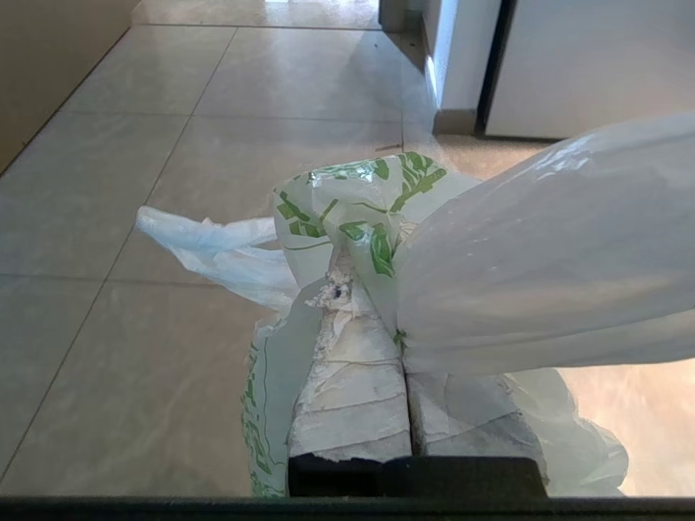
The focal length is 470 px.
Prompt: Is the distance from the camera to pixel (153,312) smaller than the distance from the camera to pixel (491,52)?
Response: Yes.

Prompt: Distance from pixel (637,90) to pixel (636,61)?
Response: About 7.8 centimetres.

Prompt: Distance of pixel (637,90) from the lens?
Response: About 113.5 centimetres.

